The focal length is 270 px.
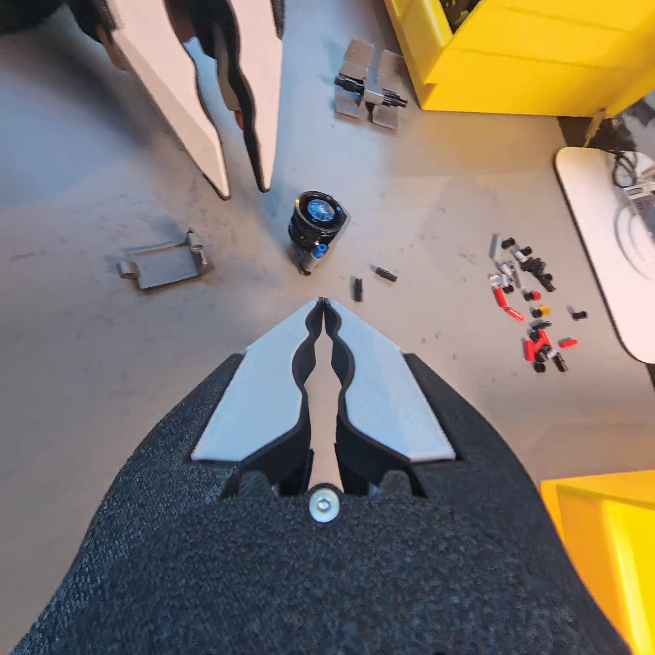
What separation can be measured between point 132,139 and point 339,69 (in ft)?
0.562

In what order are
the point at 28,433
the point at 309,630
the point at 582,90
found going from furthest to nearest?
the point at 582,90 → the point at 28,433 → the point at 309,630

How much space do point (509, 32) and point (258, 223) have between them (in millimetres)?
221

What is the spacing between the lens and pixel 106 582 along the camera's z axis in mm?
45

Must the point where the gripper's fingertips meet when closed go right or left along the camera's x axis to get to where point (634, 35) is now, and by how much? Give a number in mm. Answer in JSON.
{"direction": "right", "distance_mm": 241}

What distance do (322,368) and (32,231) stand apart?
0.179 meters

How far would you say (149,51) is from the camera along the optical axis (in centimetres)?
10.7

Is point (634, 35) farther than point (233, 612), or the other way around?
point (634, 35)

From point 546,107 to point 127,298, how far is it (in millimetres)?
412

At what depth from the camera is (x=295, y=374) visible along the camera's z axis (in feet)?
0.286

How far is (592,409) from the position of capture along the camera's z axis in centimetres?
22.3

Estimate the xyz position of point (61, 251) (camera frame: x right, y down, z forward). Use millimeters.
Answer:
(-147, -42, 152)

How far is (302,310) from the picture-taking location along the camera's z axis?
0.121 m

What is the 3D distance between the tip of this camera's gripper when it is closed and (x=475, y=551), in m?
0.121

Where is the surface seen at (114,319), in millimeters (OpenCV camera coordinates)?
(-117, -4, 152)

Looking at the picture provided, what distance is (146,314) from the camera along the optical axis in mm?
156

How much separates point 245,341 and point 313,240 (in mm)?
73

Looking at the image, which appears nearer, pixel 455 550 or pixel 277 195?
pixel 455 550

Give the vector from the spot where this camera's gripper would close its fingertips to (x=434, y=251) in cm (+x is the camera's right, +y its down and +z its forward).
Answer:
(8.5, -4.6, 6.5)

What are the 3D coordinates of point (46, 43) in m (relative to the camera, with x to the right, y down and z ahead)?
(-0.180, -0.182, 0.176)

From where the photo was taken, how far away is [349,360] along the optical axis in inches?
3.75

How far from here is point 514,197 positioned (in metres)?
0.255

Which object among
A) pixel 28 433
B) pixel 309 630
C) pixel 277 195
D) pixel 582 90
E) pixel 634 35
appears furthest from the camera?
pixel 582 90

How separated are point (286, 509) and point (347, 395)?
0.034m

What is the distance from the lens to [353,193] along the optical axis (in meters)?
0.211

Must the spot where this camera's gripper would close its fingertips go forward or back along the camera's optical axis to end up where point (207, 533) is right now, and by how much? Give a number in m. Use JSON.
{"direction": "back", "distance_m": 0.105}
